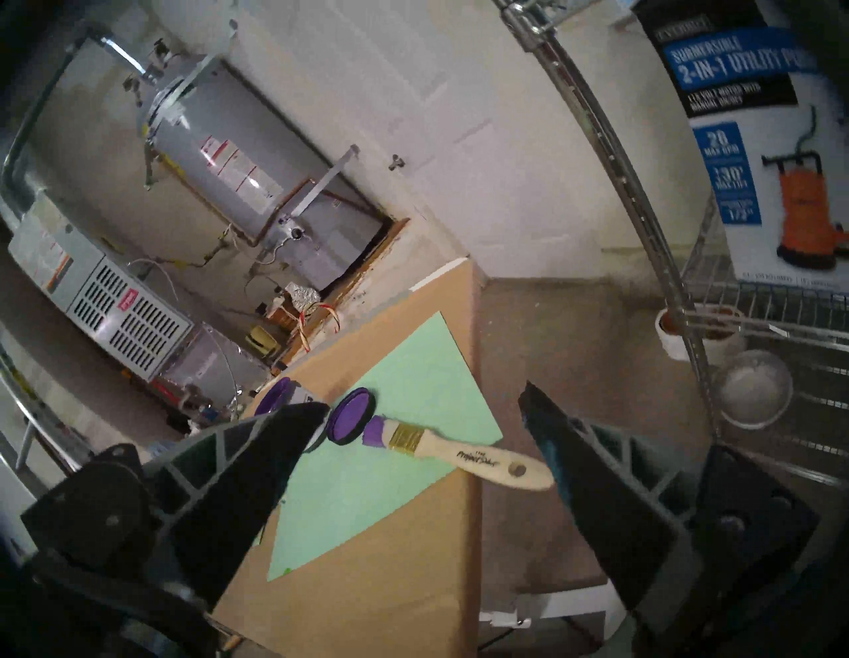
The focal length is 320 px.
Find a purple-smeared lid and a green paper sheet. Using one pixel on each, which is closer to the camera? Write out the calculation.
Purple-smeared lid: at (346, 421), depth: about 37.7 cm
Green paper sheet: at (340, 490), depth: about 30.5 cm
Comparison: 30.5 < 37.7
Closer: green paper sheet
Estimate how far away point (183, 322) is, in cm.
138.3
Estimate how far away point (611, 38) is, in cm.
53.3
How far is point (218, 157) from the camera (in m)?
1.491
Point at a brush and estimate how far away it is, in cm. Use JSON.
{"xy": [502, 467], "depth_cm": 19.6}
